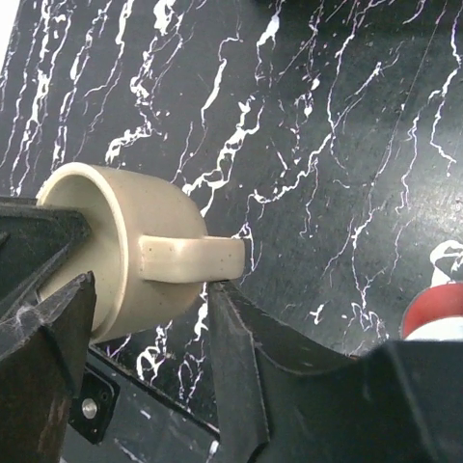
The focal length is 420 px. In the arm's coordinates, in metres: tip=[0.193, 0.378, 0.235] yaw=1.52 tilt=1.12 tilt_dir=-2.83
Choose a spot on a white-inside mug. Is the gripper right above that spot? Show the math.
White-inside mug: pixel (150, 255)
Spot straight below the gripper: (148, 285)
Gap right in the picture ≈ 0.014 m
Gap up in the picture ≈ 0.009 m
Picture right, in the arm's axes = (cos(yaw), sin(yaw)) = (cos(1.52), sin(1.52)) = (0.051, 0.999)
Picture up, in the arm's axes = (-sin(yaw), cos(yaw)) = (-0.999, 0.051)
Move = gap right × picture right + gap up × picture up = 0.014 × (0.051, 0.999) + 0.009 × (-0.999, 0.051) = (-0.008, 0.014) m
Goal = tip + move = (0.193, 0.378) + (-0.008, 0.014) = (0.185, 0.392) m
Distance to move = √((-0.008)² + 0.014²) = 0.016 m
Lined up (within 0.02 m)? 0.016 < 0.02, so yes
